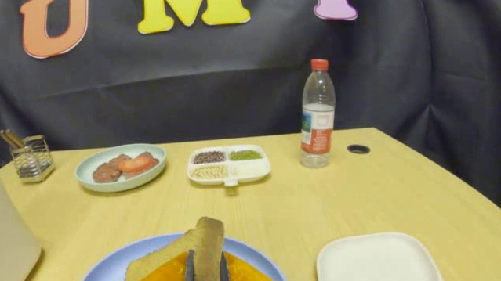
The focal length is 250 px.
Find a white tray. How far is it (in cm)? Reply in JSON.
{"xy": [245, 170], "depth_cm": 47.9}
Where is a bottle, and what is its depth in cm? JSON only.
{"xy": [319, 90], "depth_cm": 42.6}
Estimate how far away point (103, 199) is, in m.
0.425
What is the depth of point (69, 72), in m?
0.700
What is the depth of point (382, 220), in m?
0.294
